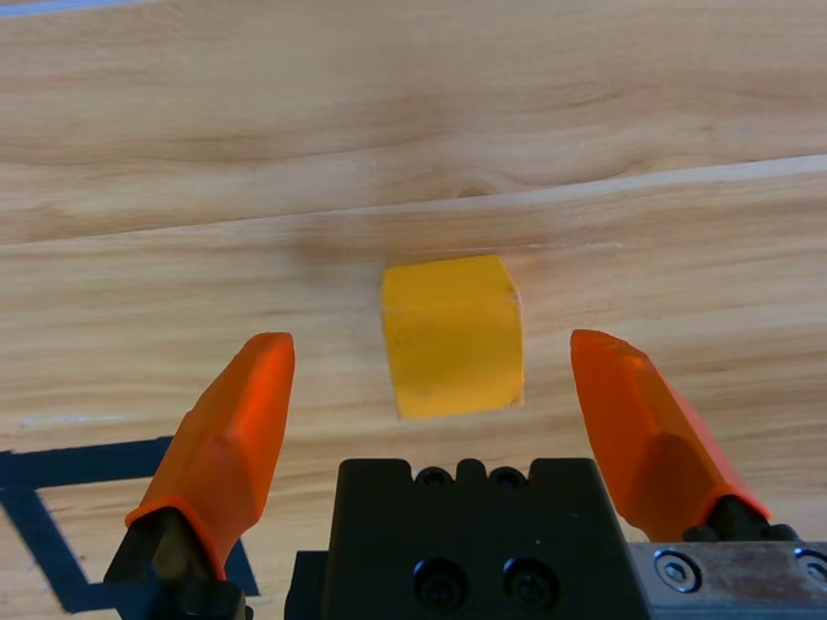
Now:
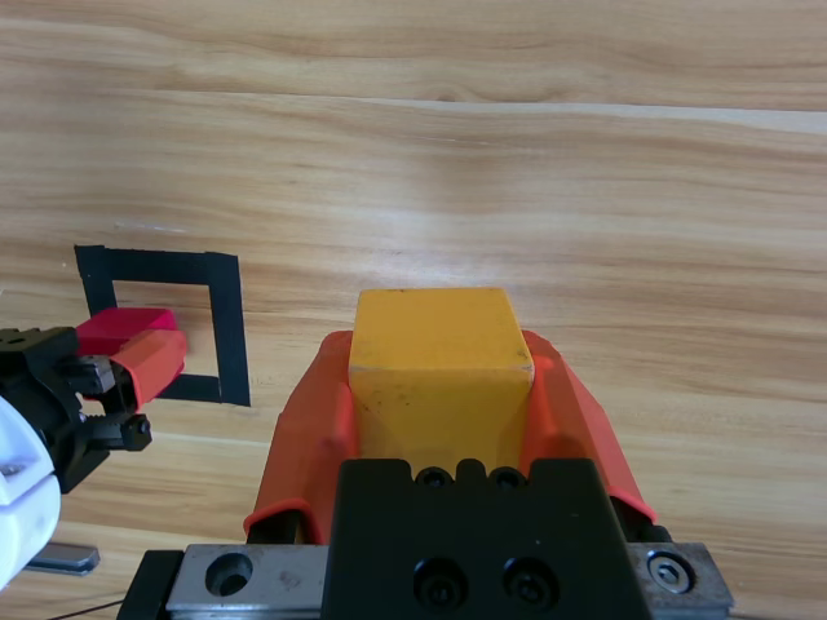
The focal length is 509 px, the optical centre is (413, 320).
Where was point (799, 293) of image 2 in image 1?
out of view
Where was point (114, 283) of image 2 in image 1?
[39, 492]
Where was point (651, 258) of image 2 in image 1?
[774, 354]
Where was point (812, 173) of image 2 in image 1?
out of view
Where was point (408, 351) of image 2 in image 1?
moved
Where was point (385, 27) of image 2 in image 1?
[366, 103]
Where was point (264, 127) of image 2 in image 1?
[206, 270]
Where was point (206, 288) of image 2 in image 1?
hidden
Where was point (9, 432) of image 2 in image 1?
out of view
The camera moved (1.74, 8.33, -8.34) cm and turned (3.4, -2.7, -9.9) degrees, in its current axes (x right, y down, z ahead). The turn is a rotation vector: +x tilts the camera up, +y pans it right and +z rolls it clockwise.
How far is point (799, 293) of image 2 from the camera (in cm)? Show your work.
In image 1: out of view, so can't triangulate
Depth by eye ≈ 27.2 cm
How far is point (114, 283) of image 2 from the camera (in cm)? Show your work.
In image 1: (39, 492)
Lens distortion: small
Without the rotation = (39, 492) rotated by (-3.4, 2.7, 9.9) degrees = (43, 455)
Parallax in y = 455 - 283 = 172 px
Pixels from centre = 455 - 320 = 135 px
Depth = (focal length × move down - pixels from centre × move ahead) / parallax = (509 × 8.33 - 135 × (-8.34)) / 172 = (4239.97 - (-1125.9)) / 172 = 5365.87 / 172 = 31.2 cm
